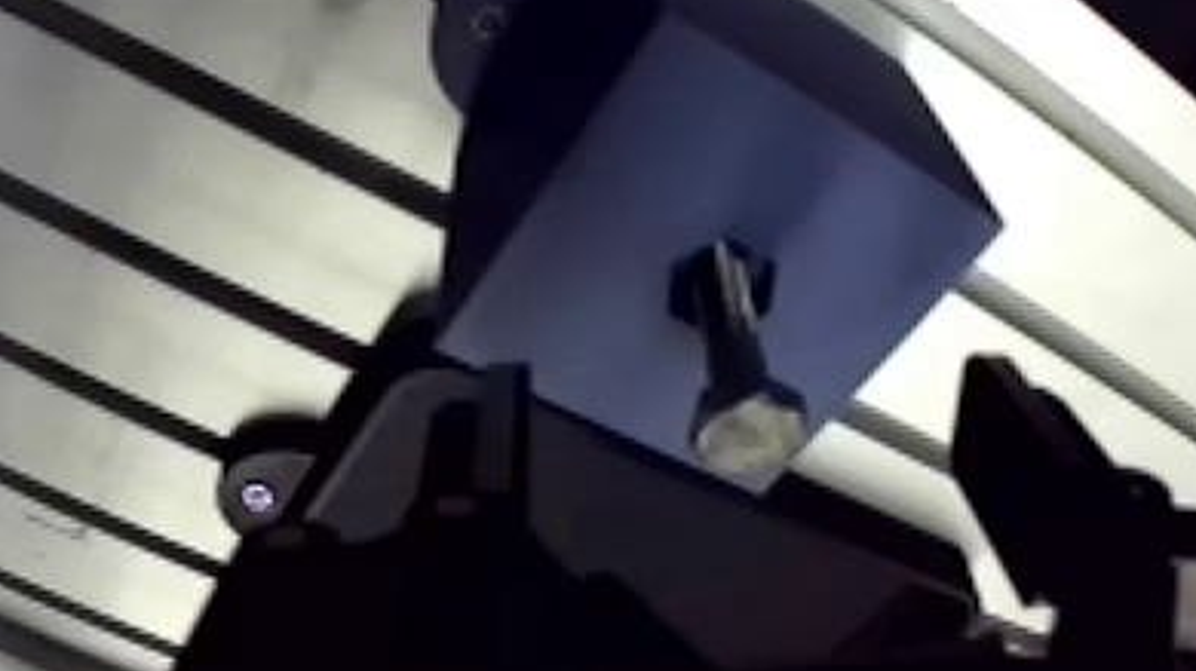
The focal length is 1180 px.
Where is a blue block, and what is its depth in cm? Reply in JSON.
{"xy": [688, 117], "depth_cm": 18.6}
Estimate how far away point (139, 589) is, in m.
0.353
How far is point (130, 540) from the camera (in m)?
0.342
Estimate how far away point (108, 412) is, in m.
0.312
